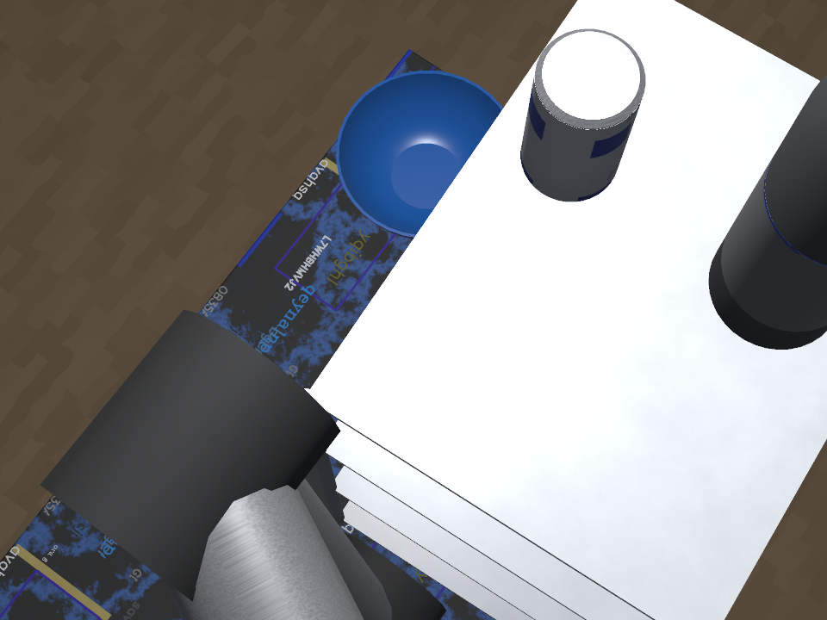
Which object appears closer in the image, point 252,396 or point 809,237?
point 252,396

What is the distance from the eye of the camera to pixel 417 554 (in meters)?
1.334

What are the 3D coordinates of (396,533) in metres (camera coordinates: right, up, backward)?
(-0.016, -0.210, -1.340)

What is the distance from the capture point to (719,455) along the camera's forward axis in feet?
2.946

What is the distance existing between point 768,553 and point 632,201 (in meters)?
1.387

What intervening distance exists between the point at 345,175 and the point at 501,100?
1075 millimetres

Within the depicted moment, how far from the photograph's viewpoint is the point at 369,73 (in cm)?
244.8

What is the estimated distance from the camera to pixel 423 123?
57.59 inches

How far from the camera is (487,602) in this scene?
132.1cm

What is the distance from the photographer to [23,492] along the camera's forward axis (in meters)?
2.225

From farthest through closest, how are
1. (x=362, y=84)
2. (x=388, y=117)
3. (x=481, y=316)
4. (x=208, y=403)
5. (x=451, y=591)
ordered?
(x=362, y=84)
(x=388, y=117)
(x=451, y=591)
(x=481, y=316)
(x=208, y=403)

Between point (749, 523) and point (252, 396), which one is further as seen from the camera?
point (749, 523)

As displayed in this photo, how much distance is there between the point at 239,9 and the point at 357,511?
1369mm

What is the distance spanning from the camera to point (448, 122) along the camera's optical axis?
146.0 cm

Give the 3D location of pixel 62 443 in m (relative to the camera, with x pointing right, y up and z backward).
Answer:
(-0.554, -0.210, -2.249)

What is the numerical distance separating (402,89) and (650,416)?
0.628 metres

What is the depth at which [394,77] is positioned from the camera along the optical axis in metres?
1.423
